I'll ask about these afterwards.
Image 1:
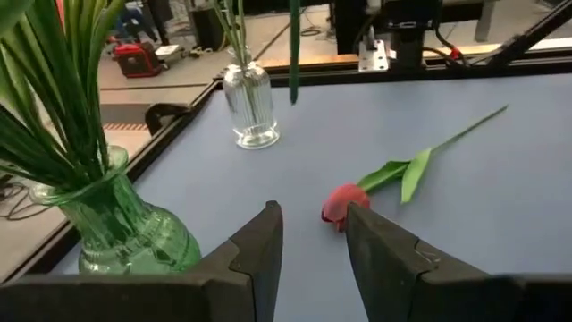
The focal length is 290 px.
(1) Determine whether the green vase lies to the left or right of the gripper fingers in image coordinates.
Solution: Left
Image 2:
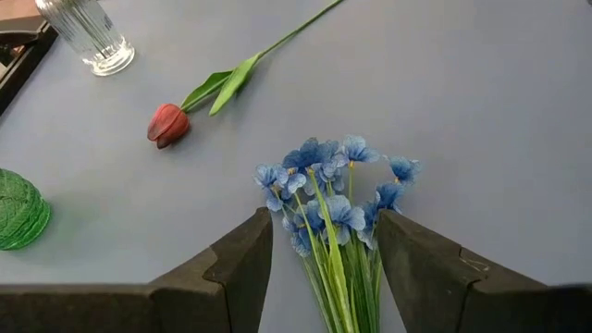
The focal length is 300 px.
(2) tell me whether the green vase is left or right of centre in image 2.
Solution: Left
